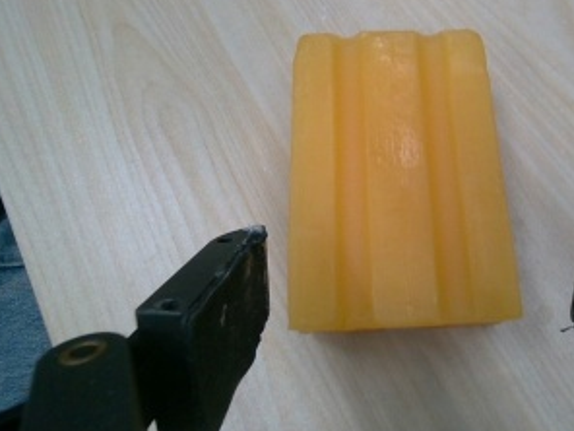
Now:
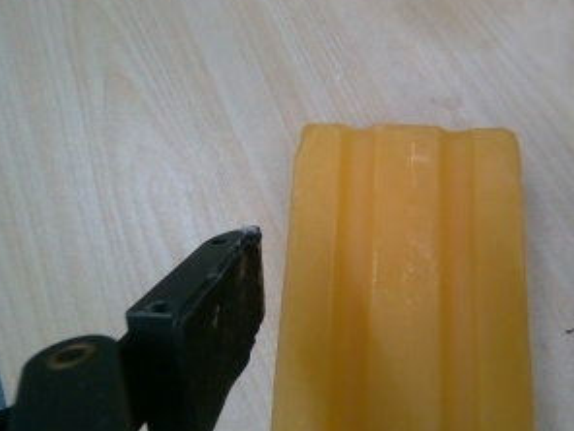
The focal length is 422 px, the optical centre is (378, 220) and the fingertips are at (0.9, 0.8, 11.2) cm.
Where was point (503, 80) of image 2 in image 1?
[467, 12]
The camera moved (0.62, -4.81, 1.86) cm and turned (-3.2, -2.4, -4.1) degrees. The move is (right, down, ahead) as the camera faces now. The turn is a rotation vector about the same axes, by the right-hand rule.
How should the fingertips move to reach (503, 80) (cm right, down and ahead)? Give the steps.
Match in image 1: (467, 12)
Lens distortion: small
With the camera's turn undone = (467, 12) rotated by (3.2, 2.4, 4.1) degrees = (505, -13)
Shift in y = -13 - 80 = -93 px
Pixels from centre = -13 - 220 = -233 px
Depth = (focal length * move down - pixels from centre * move ahead) / shift = (422 * (-4.81) - (-233) * 1.86) / (-93) = (-2029.82 - (-433.38)) / (-93) = -1596.44 / (-93) = 17.2 cm
Right of the camera = (x - centre x) * depth / focal length = (503 - 378) * 17.2 / 422 = 5.1 cm
Down from the camera = (y - centre y) * depth / focal length = (80 - 220) * 17.2 / 422 = -5.7 cm
Offset = (right, down, depth) - fingertips = (5.1, -5.7, 17.2) - (0.9, 0.8, 11.2) = (4.2, -6.5, 6.0) cm
Would closing now pinch that exact spot? no
